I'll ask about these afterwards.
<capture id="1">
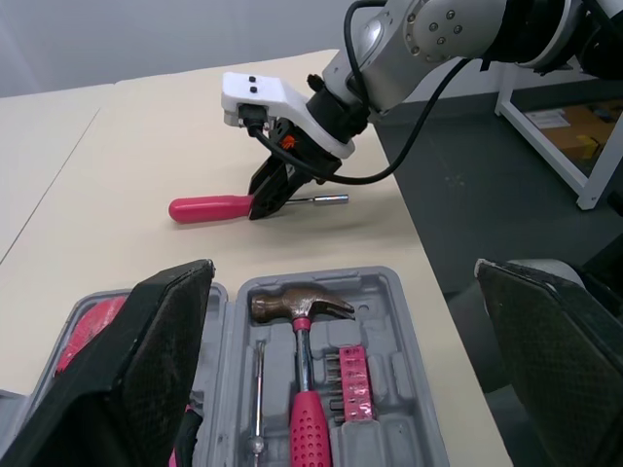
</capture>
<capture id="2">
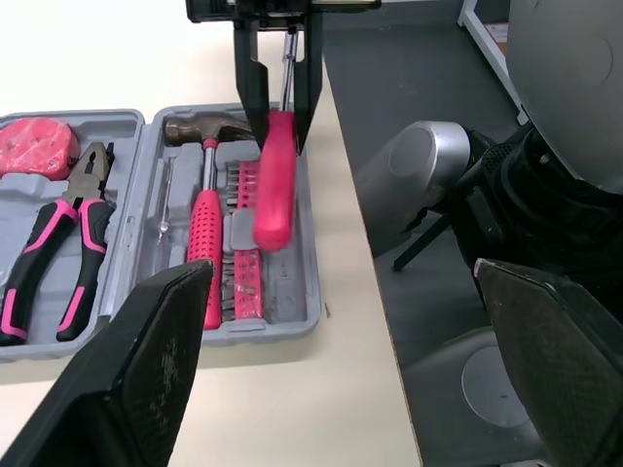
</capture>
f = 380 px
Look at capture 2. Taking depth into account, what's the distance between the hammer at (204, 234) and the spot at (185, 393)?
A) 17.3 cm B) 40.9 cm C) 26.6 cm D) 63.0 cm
A)
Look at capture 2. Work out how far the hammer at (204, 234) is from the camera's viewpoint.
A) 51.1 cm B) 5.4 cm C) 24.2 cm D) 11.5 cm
C)
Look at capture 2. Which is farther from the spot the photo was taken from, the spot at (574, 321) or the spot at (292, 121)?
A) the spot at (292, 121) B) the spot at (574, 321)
A)
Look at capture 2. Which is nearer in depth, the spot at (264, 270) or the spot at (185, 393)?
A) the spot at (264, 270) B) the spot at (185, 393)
B)
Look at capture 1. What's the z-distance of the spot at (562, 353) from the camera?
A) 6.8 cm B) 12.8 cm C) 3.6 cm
A)
